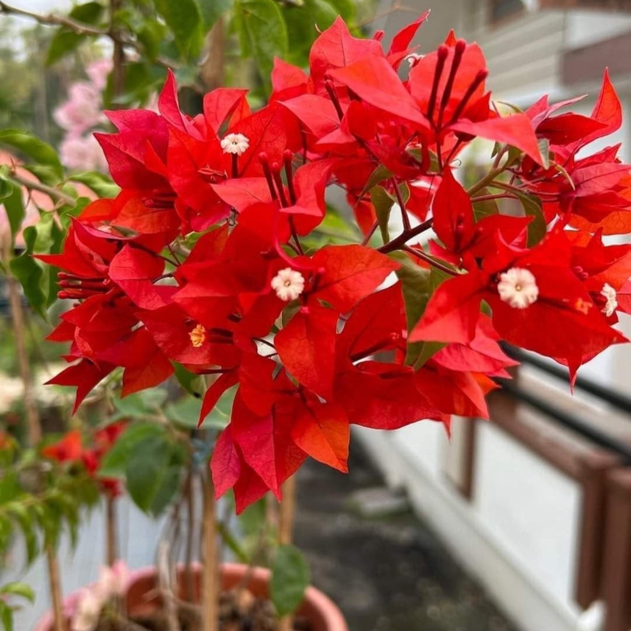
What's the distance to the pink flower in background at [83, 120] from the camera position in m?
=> Looks like 1.190 metres.
